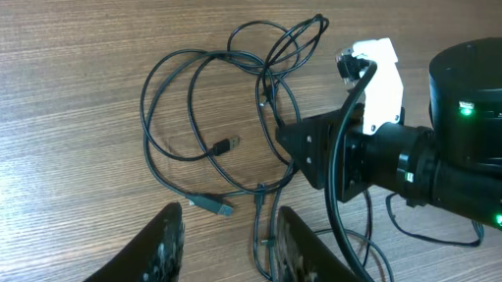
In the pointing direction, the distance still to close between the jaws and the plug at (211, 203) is 17.7 cm.
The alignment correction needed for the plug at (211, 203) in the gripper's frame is 2.2 cm to the left and 15.8 cm down.
